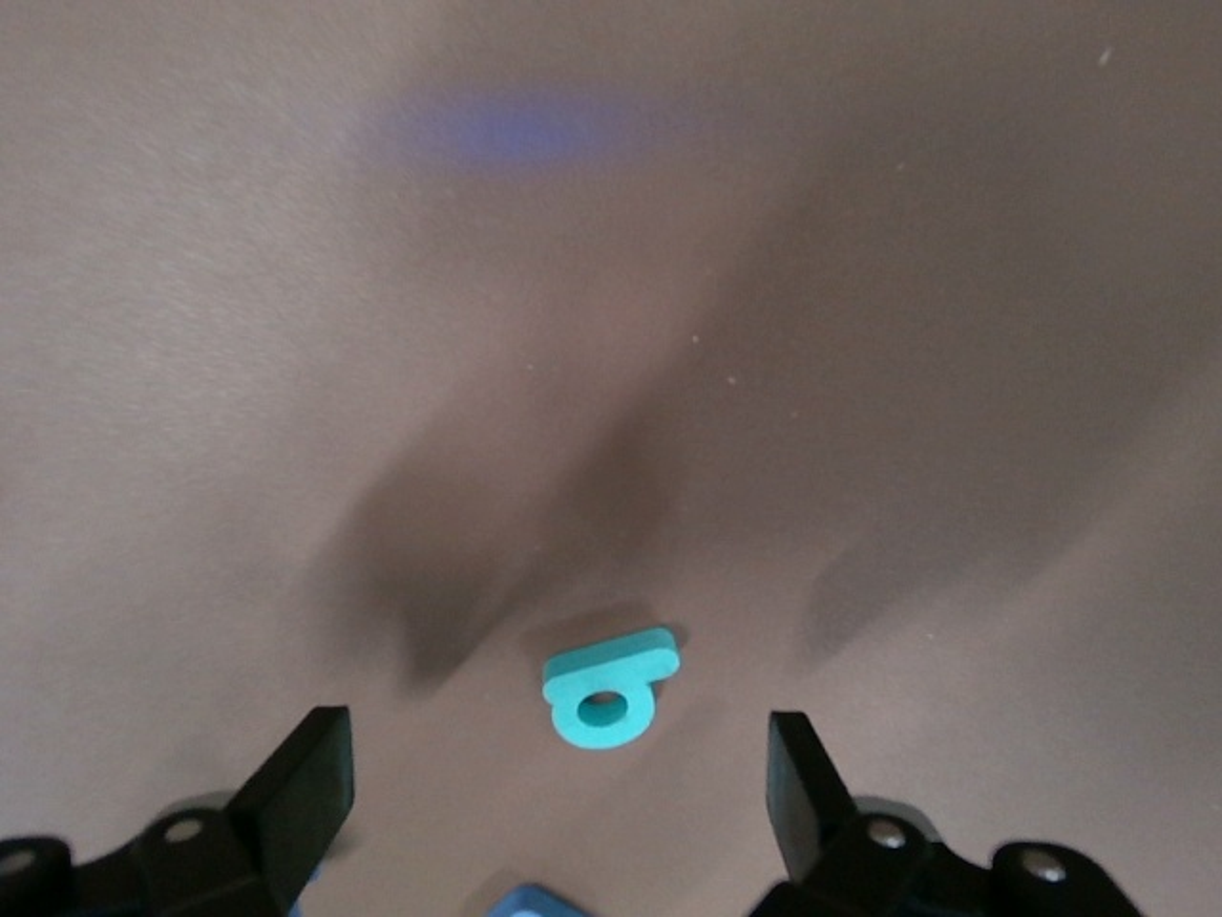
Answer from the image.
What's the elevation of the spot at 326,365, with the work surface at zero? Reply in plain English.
It's 0.0 centimeters up.
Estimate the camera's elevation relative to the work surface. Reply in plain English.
The camera is at 14.4 centimeters.
